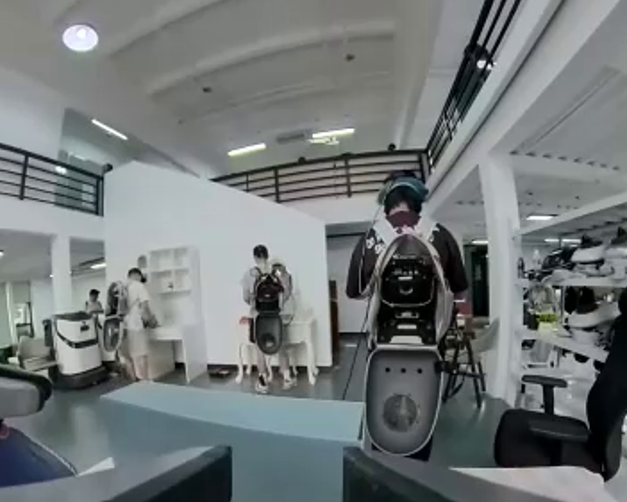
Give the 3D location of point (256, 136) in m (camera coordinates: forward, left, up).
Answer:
(6.147, 1.266, 2.665)

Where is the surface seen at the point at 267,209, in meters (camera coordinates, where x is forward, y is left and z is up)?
(3.216, 0.541, 0.494)

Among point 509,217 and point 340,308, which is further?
point 340,308

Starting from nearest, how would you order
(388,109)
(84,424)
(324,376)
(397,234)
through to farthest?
1. (397,234)
2. (84,424)
3. (324,376)
4. (388,109)

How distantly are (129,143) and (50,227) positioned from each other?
2624 mm

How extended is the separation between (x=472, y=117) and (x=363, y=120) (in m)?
4.010

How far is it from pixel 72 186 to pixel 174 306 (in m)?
2.726

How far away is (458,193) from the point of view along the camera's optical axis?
10.551 ft

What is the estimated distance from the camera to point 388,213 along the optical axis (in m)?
1.232

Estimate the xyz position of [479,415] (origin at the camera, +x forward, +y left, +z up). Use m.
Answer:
(1.664, -1.317, -1.187)

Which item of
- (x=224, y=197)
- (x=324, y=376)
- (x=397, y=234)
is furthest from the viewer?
(x=224, y=197)

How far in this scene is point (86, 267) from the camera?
482.1 cm

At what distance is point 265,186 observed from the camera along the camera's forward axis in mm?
4465

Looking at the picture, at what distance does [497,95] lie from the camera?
68.89 inches

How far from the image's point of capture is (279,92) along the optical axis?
195.20 inches

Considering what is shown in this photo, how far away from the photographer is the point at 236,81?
4539mm

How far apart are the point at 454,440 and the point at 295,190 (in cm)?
387.5

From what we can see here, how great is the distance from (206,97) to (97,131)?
2.150 metres

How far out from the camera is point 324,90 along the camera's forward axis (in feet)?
16.378

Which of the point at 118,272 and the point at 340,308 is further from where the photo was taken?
the point at 340,308

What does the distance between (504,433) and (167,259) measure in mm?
3580

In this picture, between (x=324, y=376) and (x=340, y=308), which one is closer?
(x=324, y=376)

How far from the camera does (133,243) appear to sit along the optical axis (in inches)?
131.41
